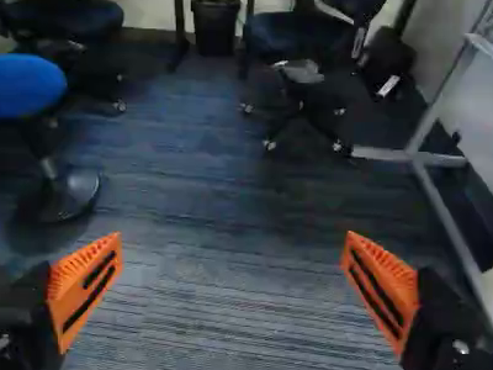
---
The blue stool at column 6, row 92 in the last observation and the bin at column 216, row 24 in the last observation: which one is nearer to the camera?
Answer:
blue stool
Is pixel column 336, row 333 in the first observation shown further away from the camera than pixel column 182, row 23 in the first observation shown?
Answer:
no
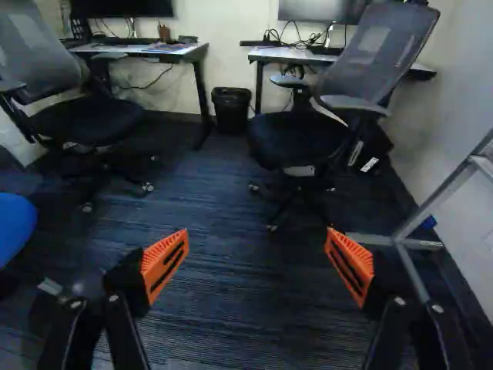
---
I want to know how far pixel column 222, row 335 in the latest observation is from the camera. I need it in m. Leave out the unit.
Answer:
0.77
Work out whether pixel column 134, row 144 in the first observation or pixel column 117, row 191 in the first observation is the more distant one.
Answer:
pixel column 134, row 144 in the first observation
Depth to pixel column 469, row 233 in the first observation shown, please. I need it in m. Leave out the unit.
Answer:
1.29
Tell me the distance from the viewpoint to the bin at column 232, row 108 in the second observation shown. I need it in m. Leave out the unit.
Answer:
1.75
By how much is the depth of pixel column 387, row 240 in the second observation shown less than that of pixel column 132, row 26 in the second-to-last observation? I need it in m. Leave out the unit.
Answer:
1.45
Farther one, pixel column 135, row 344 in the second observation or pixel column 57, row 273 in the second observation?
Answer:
pixel column 57, row 273 in the second observation
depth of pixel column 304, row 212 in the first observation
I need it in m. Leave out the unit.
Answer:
1.30
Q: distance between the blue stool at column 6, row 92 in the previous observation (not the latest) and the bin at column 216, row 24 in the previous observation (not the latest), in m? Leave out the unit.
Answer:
1.77
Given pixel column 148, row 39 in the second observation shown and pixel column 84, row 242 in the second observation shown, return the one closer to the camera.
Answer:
pixel column 84, row 242 in the second observation shown
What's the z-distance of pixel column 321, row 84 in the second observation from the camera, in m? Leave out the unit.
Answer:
0.91
